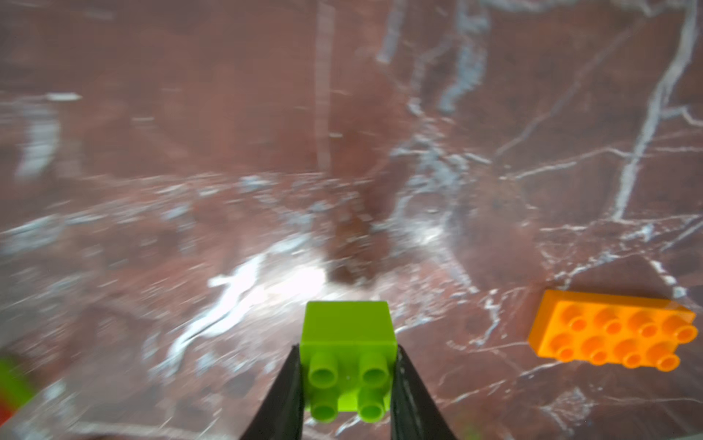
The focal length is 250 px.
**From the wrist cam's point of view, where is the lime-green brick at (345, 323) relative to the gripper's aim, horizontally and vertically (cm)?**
That's 0.0 cm to the left and 1.6 cm up.

